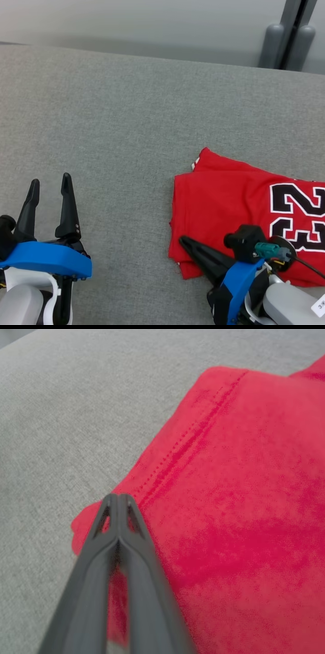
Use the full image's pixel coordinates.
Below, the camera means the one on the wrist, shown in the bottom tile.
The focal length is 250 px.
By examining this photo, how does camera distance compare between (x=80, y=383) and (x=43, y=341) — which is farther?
(x=43, y=341)

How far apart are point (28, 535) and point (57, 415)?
111 mm

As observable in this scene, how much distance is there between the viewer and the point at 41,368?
257mm

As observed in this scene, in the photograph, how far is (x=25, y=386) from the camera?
236 millimetres

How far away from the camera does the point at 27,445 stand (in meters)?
0.181

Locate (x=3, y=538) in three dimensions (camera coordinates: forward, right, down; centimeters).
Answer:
(13.6, -9.4, 2.8)

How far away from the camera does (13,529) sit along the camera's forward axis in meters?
0.139

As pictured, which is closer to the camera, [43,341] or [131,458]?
[131,458]

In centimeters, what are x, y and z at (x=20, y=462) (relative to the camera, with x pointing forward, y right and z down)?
(17.1, -10.5, -2.2)

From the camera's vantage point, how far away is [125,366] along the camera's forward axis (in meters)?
0.236

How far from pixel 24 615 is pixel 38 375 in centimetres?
24.2

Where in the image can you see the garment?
(306,510)

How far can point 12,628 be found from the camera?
0.108m

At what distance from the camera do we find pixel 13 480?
162mm

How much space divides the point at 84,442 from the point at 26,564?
93 millimetres

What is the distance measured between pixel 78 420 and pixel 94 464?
54mm

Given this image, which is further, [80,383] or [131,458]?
[80,383]

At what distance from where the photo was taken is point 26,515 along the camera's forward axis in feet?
0.472
